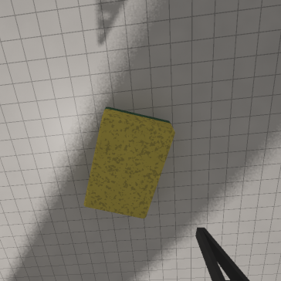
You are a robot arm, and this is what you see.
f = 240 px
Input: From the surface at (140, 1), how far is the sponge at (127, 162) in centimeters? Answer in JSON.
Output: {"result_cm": 13.3}
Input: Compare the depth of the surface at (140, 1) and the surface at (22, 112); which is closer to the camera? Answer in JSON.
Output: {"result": "surface at (140, 1)"}
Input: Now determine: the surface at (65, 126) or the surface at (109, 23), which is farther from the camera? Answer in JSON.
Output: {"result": "surface at (65, 126)"}
